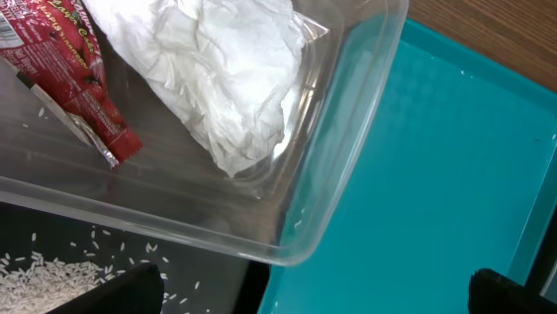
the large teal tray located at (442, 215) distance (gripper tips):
0.282 metres
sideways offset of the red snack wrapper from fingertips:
0.162 metres to the left
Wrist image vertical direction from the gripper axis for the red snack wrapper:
Up
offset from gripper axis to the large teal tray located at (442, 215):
0.134 metres to the right, then 0.125 metres down
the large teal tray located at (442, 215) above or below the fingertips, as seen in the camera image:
Above
